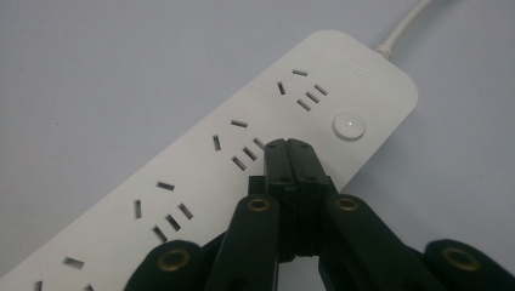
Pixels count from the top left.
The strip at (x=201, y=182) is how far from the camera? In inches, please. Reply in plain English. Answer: The strip at (x=201, y=182) appears at a camera distance of 4.4 in.
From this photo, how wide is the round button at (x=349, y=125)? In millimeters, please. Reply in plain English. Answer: The physical width of the round button at (x=349, y=125) comes out to 14 mm.
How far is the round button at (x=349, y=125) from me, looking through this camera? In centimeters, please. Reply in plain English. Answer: The z-distance from the camera to the round button at (x=349, y=125) is 12.0 cm.
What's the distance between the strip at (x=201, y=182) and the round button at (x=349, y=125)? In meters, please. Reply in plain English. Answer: The direct distance between the strip at (x=201, y=182) and the round button at (x=349, y=125) works out to 0.071 m.
